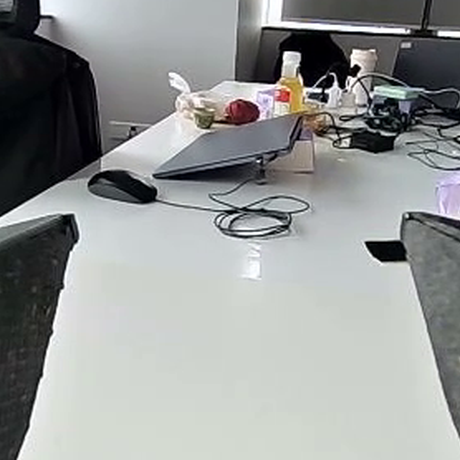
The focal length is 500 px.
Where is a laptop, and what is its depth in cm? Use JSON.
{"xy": [258, 143], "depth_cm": 85.9}
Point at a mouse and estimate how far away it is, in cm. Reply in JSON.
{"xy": [115, 184], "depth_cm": 73.1}
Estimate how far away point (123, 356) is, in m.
0.401
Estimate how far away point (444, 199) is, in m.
0.723
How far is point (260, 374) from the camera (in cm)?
39.1
